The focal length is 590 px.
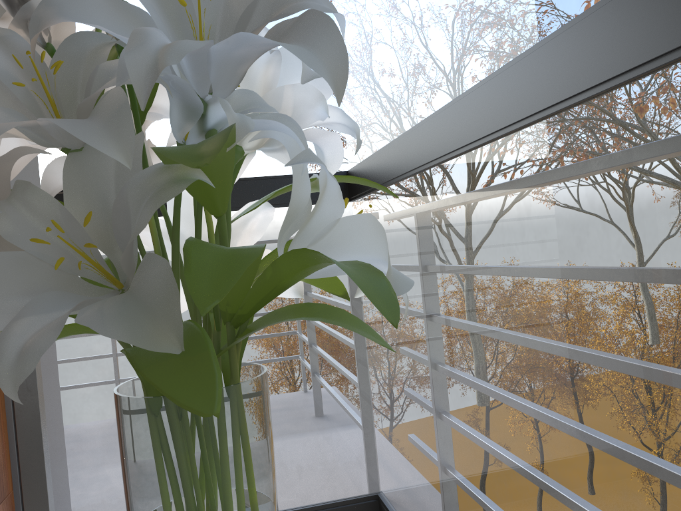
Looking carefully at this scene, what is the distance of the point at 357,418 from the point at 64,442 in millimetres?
3004

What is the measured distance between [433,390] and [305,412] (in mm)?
2372

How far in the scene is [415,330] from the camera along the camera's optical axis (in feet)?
10.9

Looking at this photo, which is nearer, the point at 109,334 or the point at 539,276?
the point at 109,334

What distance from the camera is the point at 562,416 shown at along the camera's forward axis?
4257 mm

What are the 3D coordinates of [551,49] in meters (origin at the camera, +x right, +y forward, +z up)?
(0.25, 0.71, 0.24)

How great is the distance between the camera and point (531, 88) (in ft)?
2.48

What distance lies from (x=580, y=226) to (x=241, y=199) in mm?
1636

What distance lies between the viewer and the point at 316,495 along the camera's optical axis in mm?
6219

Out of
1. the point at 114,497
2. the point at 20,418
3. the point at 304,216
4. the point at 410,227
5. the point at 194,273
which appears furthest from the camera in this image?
the point at 114,497

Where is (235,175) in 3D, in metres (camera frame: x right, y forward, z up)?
(-0.12, 0.64, 0.08)

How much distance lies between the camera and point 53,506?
134 centimetres

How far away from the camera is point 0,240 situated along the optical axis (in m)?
0.47

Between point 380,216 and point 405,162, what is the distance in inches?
90.4

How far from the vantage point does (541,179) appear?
15.1 ft

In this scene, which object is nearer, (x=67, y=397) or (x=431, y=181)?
(x=67, y=397)

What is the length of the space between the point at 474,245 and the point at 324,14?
250 centimetres

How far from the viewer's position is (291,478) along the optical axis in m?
6.40

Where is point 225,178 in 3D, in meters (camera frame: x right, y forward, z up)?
(-0.09, 0.47, 0.06)

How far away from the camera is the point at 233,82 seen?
44 centimetres

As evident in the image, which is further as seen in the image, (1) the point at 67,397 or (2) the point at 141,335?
(1) the point at 67,397

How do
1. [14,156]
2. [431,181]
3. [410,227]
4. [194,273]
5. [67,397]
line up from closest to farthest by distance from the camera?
[194,273] → [14,156] → [410,227] → [67,397] → [431,181]

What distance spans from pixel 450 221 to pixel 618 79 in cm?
239
